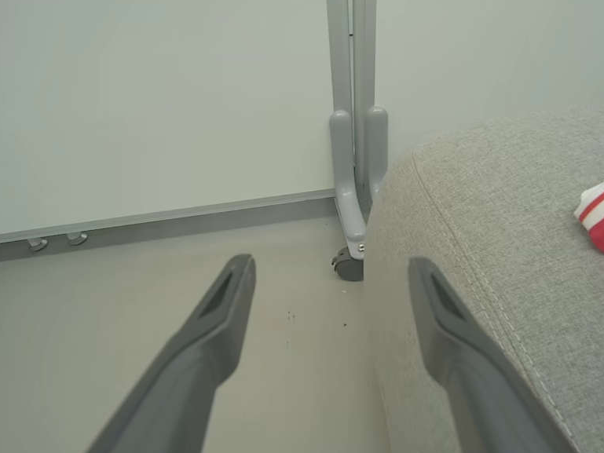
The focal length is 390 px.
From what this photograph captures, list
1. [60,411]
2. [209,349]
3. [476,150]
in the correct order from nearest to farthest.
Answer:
1. [209,349]
2. [476,150]
3. [60,411]

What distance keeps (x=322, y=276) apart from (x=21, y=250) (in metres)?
0.681

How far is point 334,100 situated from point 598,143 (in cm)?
46.9

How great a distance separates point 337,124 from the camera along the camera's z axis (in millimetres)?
694

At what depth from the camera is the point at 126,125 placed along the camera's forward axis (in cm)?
67.3

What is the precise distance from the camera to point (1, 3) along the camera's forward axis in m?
0.551

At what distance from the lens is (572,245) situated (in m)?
0.204

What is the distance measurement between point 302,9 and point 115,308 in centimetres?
59.2

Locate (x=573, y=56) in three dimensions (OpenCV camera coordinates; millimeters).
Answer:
(480, -301, 654)

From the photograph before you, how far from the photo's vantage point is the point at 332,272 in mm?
695

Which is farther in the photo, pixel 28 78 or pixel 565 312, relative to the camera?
pixel 28 78

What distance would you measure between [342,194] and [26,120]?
1.841 feet

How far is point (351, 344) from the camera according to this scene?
0.574 metres

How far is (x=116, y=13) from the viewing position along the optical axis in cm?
57.5

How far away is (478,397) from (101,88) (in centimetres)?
71.6

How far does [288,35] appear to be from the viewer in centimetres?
61.5

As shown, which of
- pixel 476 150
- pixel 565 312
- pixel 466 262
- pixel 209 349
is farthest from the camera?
pixel 476 150

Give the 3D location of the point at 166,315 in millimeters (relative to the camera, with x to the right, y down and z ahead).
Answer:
(-230, 152, 660)

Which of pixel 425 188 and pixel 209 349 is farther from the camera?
pixel 425 188

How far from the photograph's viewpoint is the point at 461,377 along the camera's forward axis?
0.073 metres

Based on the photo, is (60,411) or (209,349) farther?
(60,411)

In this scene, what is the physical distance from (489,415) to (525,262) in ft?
0.571

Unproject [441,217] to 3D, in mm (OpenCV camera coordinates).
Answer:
(101, -6, 274)
